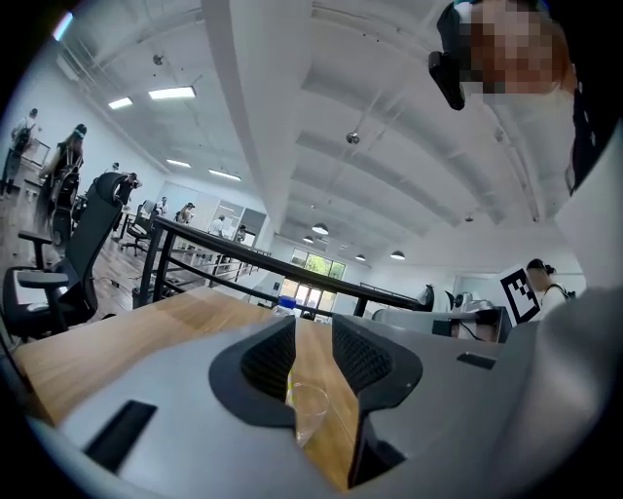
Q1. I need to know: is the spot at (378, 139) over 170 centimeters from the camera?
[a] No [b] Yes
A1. [b]

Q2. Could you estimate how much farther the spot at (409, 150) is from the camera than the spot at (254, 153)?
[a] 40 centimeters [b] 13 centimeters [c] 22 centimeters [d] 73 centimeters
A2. [d]

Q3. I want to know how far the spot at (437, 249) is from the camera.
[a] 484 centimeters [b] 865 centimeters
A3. [a]

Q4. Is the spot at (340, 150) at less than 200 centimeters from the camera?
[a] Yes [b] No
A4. [b]

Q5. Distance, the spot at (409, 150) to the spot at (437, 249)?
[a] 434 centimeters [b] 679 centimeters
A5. [a]

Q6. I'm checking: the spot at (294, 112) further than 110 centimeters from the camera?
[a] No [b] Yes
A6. [b]

